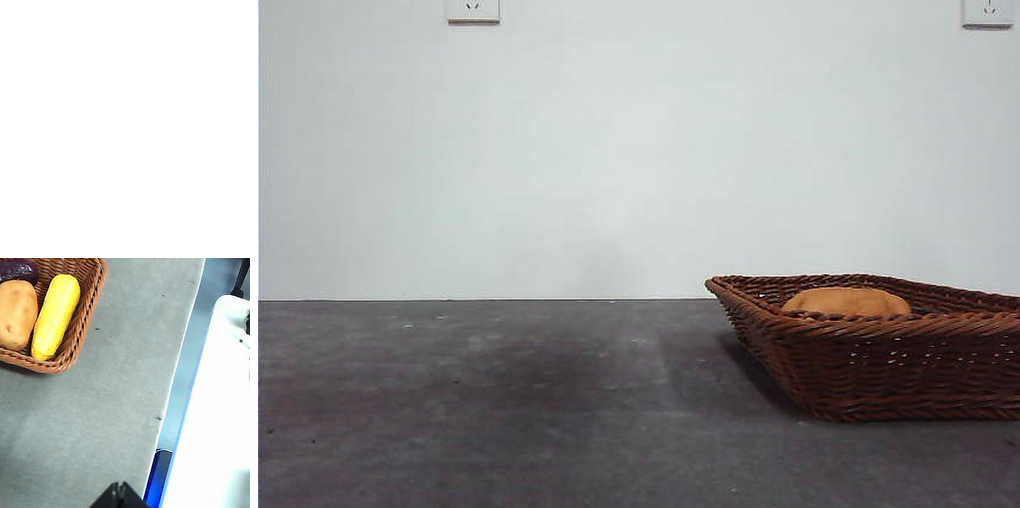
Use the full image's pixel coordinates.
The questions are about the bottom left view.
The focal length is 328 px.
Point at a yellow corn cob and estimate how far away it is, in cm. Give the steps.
Location: (57, 313)
Edge pixels: (40, 312), (69, 323)
Size in the image = √((69 − 40)² + (323 − 312)²) = 31 px
True size ≈ 3.8 cm
Distance = focal length × true size ÷ size in the image = 328 × 3.8 ÷ 31 = 40.2 cm
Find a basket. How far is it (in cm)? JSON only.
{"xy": [78, 333], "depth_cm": 40.8}
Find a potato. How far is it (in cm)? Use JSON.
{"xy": [11, 315], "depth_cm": 40.3}
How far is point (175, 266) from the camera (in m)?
0.542
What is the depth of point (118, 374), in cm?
47.0
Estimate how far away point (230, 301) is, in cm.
58.1
